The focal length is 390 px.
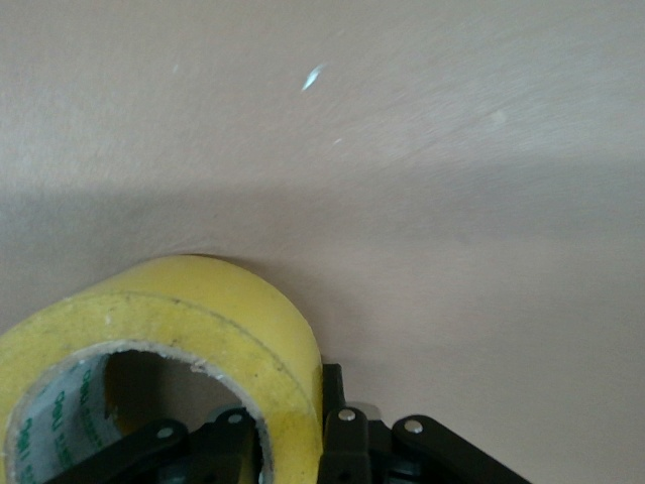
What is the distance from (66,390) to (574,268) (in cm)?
19.8

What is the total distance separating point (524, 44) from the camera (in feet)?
0.458

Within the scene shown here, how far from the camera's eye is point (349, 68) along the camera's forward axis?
5.50 inches

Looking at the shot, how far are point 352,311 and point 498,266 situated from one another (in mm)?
61

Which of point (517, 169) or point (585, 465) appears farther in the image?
point (585, 465)

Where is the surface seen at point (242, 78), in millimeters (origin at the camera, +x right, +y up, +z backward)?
(-29, 59, -140)

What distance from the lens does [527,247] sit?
0.155 m

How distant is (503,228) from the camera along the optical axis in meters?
0.153

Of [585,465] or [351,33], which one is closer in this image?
[351,33]

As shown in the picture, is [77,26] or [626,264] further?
[626,264]

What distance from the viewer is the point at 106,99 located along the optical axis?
0.141 m

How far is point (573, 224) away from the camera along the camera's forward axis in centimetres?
15.4

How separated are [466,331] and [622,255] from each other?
69 mm

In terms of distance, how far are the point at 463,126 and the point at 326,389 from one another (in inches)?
4.29

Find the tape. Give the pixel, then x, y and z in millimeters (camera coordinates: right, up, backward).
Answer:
(202,314), at (-34, -20, -109)

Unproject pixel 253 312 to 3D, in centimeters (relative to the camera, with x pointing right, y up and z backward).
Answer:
(-2.2, -2.2, -12.4)

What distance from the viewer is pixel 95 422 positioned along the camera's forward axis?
0.156 meters

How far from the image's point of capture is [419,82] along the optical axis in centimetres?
14.2
